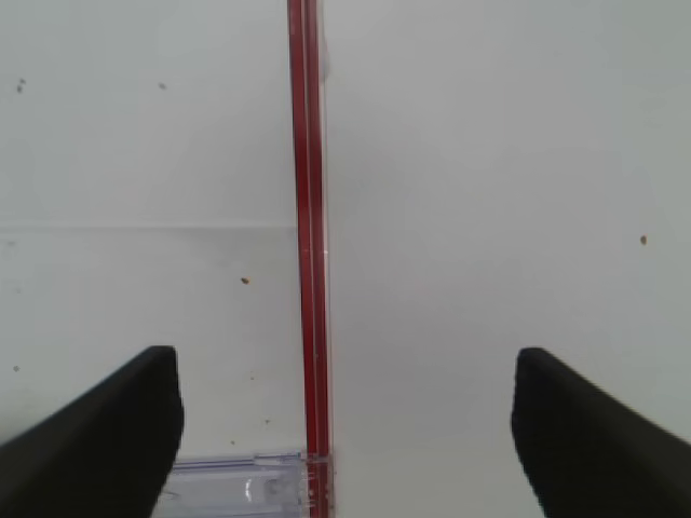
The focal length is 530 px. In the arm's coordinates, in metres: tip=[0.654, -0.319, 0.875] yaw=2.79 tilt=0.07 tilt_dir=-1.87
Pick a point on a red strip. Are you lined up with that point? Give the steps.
Red strip: at (300, 18)
Spot straight below the gripper: (347, 247)
Error right in the picture: about -0.018 m
Error up in the picture: about 0.086 m
Picture right, in the arm's axes = (cos(yaw), sin(yaw)) = (cos(2.79), sin(2.79)) = (-0.939, 0.344)
Picture up, in the arm's axes = (-sin(yaw), cos(yaw)) = (-0.344, -0.939)
Move = error right * picture right + error up * picture up = -0.018 * (-0.939, 0.344) + 0.086 * (-0.344, -0.939) = (-0.013, -0.087) m
Goal = tip + move = (0.654, -0.319) + (-0.013, -0.087) = (0.641, -0.406) m
Distance to move = sqrt((-0.013)^2 + (-0.087)^2) = 0.088 m
Lined up (within 0.02 m)? 0.088 >= 0.02, so no
